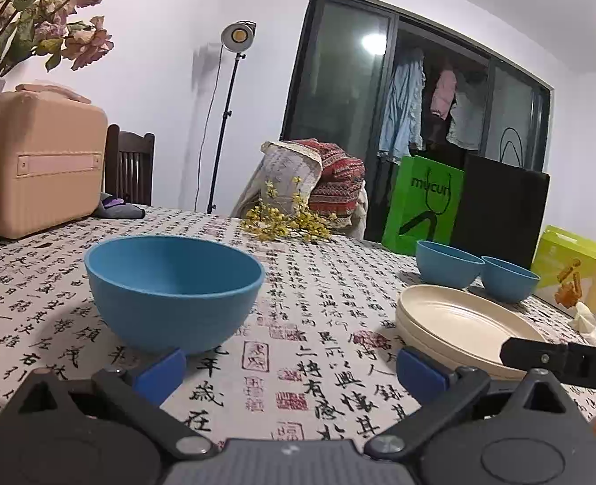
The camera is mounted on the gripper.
Operator: Range to the beige case at [42, 167] in m?
Robot: 0.42
Operator: Need to know how much deeper point [418, 99] is than point [257, 54]. Give it in m.
Robot: 0.83
Operator: The beige case at [42, 167] and point [482, 80]: distance in m?
Robot: 3.49
Operator: I'm trying to tell which is farther from the camera, point [482, 80] or point [97, 25].
Robot: point [482, 80]
Operator: whats closer to the camera point [406, 129] or point [483, 43]
Robot: point [483, 43]
